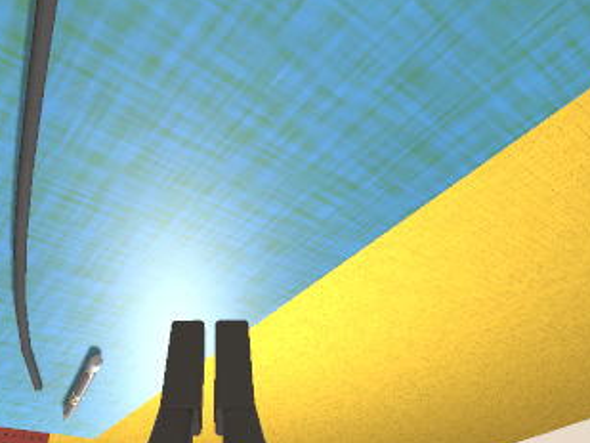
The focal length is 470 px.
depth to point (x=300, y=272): 11.8 inches
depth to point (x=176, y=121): 7.7 inches
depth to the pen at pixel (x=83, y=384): 13.7 inches
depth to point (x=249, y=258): 11.0 inches
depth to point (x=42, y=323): 11.5 inches
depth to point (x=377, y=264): 76.1 inches
